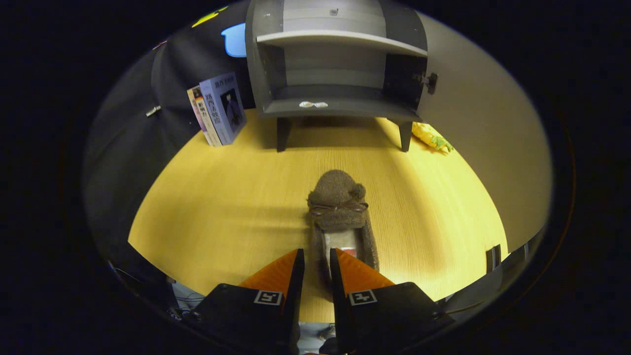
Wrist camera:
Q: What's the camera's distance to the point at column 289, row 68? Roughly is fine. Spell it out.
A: three hundred ninety-three millimetres
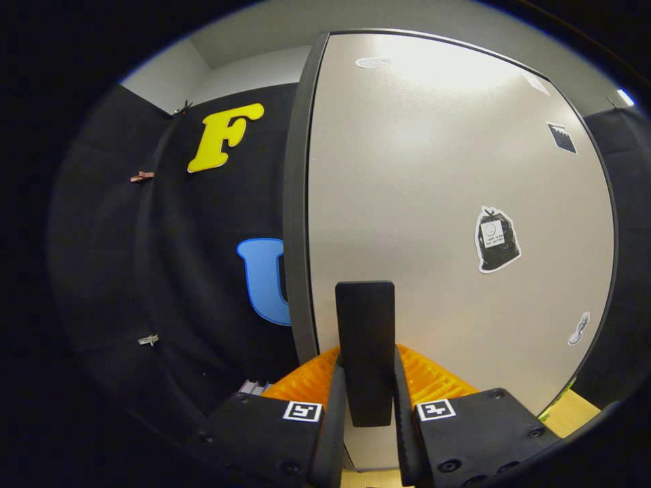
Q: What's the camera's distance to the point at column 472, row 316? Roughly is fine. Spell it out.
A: one hundred eighteen millimetres
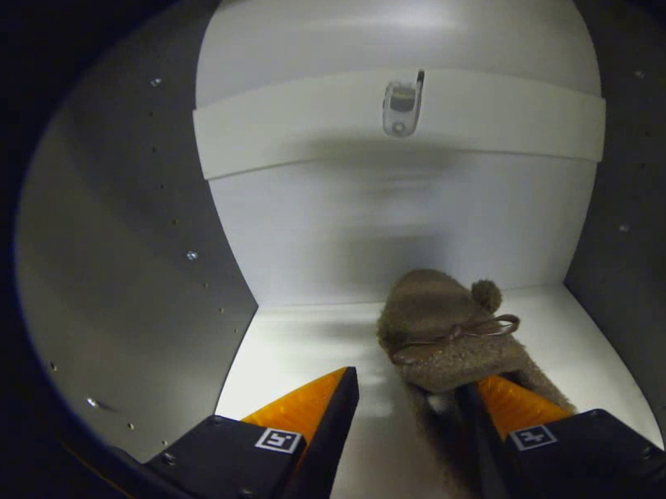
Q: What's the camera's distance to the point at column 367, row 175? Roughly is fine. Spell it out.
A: one hundred eighty-one millimetres
